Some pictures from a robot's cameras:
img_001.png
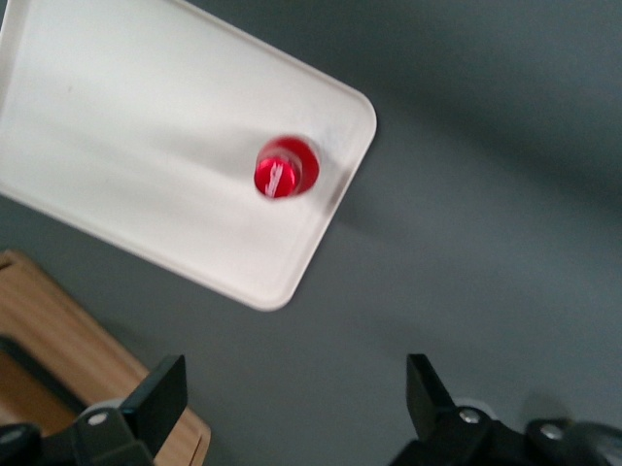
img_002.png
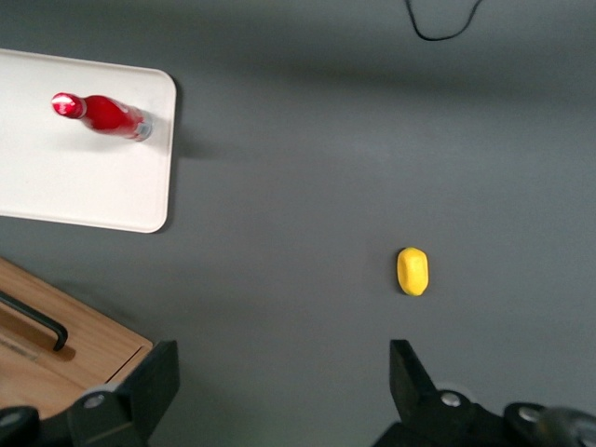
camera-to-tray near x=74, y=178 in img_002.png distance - 60.2 centimeters
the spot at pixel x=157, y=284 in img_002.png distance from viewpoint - 63.0 centimeters
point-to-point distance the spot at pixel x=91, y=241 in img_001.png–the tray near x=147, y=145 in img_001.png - 13.6 centimeters
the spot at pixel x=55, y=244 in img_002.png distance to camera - 61.8 centimeters
